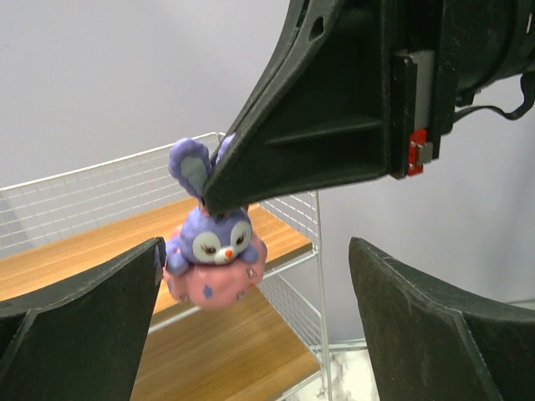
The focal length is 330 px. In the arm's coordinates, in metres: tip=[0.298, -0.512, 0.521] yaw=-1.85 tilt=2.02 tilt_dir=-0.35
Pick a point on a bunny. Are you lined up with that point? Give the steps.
Bunny: at (213, 256)
Going straight down, the gripper lands at: (255, 245)
Offset right in the image: about -0.019 m
Offset up in the image: about -0.002 m
Image right, in the arm's axes = (cos(yaw), sin(yaw)) = (cos(-1.85), sin(-1.85)) = (-0.276, -0.961)
Image up, in the arm's axes = (-sin(yaw), cos(yaw)) = (0.961, -0.276)
Move = offset right * image right + offset up * image up = -0.019 * (-0.276, -0.961) + (-0.002) * (0.961, -0.276) = (0.003, 0.019) m
Target = tip + move = (0.298, -0.512) + (0.003, 0.019) = (0.301, -0.493) m
Distance to move = sqrt(0.003^2 + 0.019^2) = 0.019 m
Lined up (within 0.02 m)? 0.019 < 0.02, so yes
